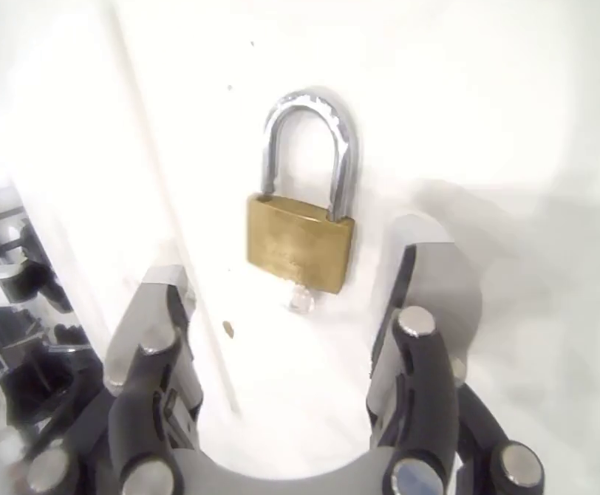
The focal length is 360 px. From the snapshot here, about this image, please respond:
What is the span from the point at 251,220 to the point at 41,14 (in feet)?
0.693

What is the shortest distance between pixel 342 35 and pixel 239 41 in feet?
0.147

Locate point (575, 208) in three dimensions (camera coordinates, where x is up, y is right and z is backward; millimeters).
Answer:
(10, 68, -86)

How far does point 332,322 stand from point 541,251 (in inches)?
3.67

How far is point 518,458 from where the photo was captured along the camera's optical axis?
2.70 inches

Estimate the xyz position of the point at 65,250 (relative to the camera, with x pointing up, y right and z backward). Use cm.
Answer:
(-0.5, -27.9, -41.7)

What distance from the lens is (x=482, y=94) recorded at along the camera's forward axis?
0.290 feet

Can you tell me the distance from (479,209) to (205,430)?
1.224 ft

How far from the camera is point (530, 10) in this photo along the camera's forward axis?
0.075 meters

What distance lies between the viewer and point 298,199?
0.145 metres

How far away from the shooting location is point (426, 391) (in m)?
0.069

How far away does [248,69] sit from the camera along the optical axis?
0.132 meters

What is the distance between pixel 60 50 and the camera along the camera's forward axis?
217 millimetres

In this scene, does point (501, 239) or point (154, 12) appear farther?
point (154, 12)

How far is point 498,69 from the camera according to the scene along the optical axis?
84 millimetres

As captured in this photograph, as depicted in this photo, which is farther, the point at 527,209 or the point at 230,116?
the point at 230,116

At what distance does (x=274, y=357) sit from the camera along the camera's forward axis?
21.4 centimetres

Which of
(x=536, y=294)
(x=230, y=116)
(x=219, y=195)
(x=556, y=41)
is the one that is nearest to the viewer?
(x=556, y=41)

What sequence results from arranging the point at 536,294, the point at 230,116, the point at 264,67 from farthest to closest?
1. the point at 230,116
2. the point at 264,67
3. the point at 536,294

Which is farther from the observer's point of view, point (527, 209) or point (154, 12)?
point (154, 12)

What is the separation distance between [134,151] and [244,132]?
3.99 inches

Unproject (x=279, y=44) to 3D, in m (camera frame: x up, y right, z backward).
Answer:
(0.068, -0.007, -0.119)
